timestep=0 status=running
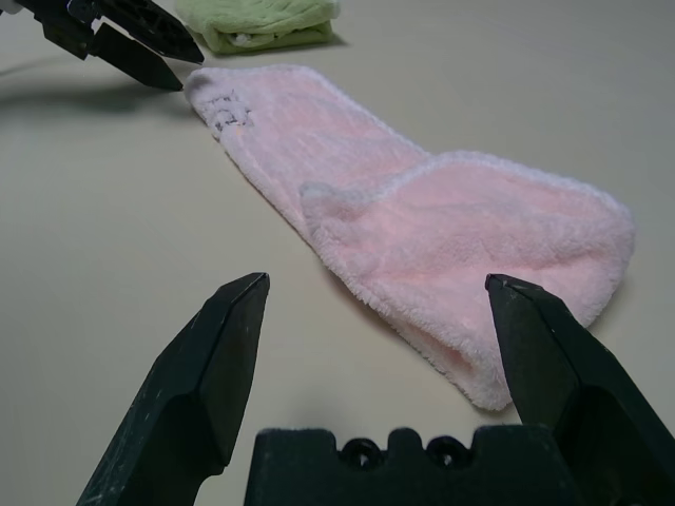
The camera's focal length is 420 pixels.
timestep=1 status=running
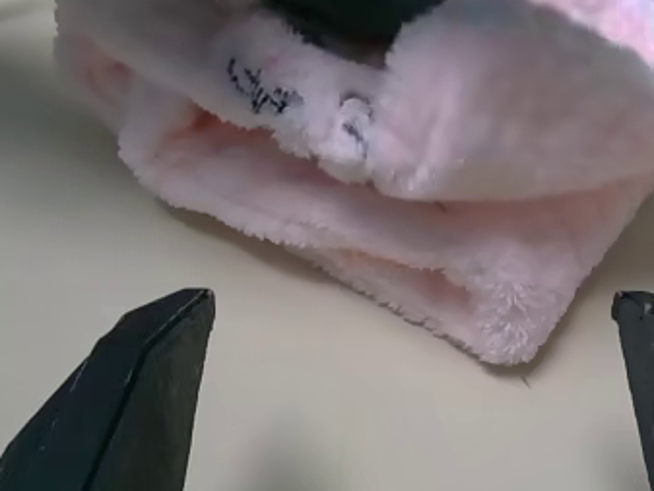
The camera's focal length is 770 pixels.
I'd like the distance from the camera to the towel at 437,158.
Approximately 15 centimetres.

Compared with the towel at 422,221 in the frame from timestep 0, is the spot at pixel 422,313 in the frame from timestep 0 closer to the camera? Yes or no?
Yes

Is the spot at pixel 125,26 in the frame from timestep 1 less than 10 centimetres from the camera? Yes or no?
No

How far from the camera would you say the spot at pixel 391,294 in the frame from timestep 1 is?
18 centimetres or so.

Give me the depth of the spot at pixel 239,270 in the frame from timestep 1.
Looks like 19 centimetres.

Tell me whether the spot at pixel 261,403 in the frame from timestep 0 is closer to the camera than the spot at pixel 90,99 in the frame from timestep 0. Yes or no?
Yes

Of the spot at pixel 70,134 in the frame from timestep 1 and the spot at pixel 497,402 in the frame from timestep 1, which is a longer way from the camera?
The spot at pixel 70,134 in the frame from timestep 1 is the farther one.

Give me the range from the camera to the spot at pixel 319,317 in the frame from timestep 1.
Around 18 centimetres.

